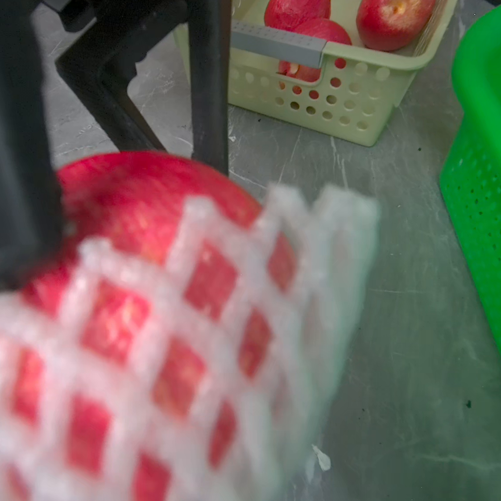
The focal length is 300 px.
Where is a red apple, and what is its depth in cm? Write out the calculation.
Location: (297, 5)
Endpoints: (266, 9), (330, 9)
Span in pixels = 330 - 266 = 64 px
Real span ≈ 6.1 cm
Depth = focal length * real span / span in pixels = 300 * 6.1 / 64 = 28.6 cm
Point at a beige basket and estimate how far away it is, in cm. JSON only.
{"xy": [342, 105], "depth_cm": 24.5}
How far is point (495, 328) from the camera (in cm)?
18.3
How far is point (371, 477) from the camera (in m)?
0.176
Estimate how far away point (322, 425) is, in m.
0.189
